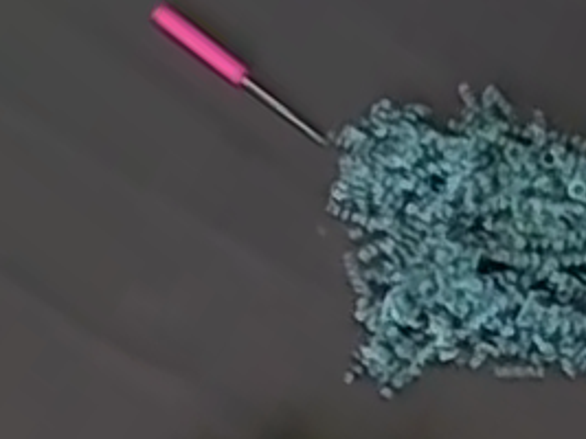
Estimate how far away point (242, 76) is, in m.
0.604
